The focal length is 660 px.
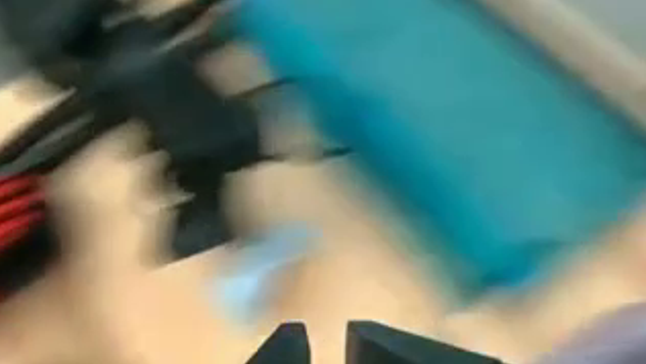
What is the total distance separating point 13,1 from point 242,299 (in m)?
0.307

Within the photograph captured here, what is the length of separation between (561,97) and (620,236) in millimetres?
126

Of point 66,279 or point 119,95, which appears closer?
point 119,95

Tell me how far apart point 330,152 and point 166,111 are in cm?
22.4

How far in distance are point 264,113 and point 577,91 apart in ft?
0.854

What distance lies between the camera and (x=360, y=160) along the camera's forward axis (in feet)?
2.011

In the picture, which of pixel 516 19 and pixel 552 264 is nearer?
pixel 552 264

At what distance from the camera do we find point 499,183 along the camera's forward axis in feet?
1.772

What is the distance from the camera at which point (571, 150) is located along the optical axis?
0.550 m

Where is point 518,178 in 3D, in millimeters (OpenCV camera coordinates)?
(152, -1, 541)

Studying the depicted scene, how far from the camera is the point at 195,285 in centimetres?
61.7

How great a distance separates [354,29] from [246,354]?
0.326 metres

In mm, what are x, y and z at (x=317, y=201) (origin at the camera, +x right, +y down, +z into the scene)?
(-6, 19, 620)

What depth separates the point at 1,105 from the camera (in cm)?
82.0

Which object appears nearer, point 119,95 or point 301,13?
point 119,95

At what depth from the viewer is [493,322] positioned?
52.5 cm

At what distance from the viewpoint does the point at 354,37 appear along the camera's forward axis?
0.655 meters

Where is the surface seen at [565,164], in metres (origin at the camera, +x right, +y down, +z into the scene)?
(0.189, -0.013, 0.544)

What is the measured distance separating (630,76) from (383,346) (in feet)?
1.792

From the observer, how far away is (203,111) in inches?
17.70

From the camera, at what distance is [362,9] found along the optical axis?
2.204ft
